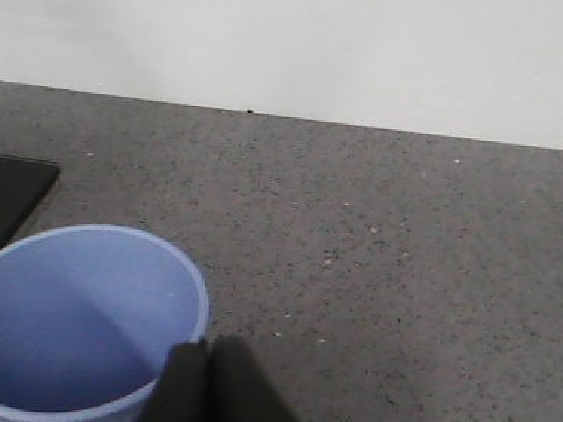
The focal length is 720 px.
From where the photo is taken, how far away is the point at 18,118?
0.508m

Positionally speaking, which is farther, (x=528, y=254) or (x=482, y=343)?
(x=528, y=254)

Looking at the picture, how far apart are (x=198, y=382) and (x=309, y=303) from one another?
0.284 meters

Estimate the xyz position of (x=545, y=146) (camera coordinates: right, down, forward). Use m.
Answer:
(0.172, -0.043, 0.496)

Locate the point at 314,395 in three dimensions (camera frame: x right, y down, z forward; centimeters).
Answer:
(1.4, 8.3, 33.3)

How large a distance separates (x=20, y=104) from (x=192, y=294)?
0.347 meters

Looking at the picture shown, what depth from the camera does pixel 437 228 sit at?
429 mm

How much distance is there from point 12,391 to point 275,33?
1.005ft

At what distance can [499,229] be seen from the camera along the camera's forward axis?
1.414 ft

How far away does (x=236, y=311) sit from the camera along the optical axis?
0.371m

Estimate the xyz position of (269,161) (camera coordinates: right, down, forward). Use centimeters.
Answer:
(-0.8, -3.3, 47.6)

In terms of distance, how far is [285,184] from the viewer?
45.7 cm

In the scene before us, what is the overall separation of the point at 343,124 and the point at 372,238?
0.122m

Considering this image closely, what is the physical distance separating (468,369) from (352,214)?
0.120 meters

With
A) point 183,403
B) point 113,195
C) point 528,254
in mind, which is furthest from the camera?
point 113,195

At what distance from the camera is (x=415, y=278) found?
1.301ft

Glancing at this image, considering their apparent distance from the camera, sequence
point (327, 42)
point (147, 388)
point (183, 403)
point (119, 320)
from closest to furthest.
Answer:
point (183, 403) → point (147, 388) → point (119, 320) → point (327, 42)

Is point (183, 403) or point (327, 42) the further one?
point (327, 42)

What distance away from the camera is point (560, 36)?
1.471 ft

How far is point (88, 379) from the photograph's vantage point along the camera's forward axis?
0.276 metres

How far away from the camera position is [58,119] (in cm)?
50.7

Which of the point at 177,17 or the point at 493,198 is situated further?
the point at 177,17

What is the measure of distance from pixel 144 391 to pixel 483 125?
14.13 inches
